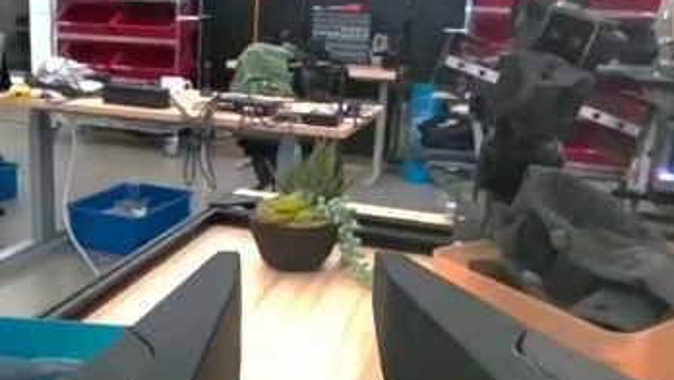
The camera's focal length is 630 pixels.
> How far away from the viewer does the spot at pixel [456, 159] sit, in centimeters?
Around 326.0 cm.
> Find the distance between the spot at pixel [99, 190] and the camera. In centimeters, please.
Around 327.9 cm.
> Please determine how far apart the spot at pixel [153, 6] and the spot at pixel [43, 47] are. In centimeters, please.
Around 113.5 cm.
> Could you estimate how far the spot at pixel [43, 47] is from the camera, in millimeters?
Around 4752 mm.
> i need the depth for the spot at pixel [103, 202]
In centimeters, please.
Around 313.6 cm.
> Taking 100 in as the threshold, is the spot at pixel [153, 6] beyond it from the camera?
Yep.
